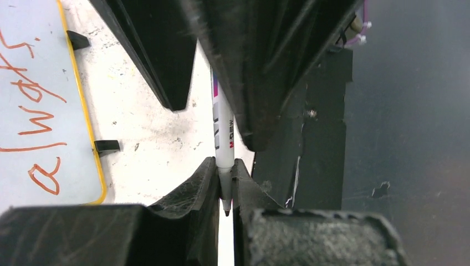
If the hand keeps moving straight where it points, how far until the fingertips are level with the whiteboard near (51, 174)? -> 3.2 cm
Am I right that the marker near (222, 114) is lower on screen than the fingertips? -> no
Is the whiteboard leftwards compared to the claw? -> yes
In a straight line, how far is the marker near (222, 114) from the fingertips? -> 4.5 cm
